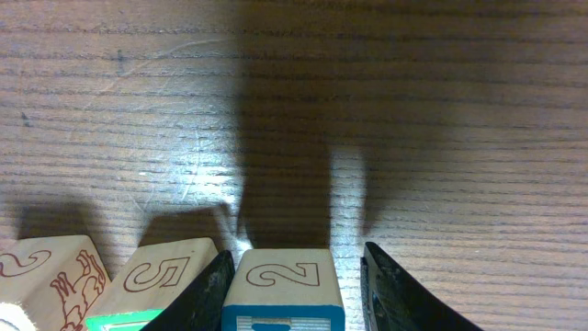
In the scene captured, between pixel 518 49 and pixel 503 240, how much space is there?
64 mm

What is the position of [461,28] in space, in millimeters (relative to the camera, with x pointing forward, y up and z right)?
(77, 36, 45)

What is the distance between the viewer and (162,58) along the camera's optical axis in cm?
8.3

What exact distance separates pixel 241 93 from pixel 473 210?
8.4cm

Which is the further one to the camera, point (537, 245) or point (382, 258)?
point (537, 245)

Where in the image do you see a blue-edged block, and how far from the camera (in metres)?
[282, 287], 0.083 metres

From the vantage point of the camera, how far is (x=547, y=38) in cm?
7.7

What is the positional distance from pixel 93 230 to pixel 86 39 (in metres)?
0.065

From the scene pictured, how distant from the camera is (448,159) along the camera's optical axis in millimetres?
92

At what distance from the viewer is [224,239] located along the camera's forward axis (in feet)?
0.349

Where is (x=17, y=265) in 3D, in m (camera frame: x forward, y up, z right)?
(0.095, -0.032, -0.088)

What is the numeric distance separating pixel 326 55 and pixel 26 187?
108 millimetres

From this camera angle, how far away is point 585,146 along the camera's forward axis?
0.089m

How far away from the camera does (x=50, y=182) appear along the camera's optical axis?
100 millimetres

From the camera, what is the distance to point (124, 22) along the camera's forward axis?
0.079 metres

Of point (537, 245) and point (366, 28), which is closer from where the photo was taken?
point (366, 28)

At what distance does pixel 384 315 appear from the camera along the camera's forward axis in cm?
7.9
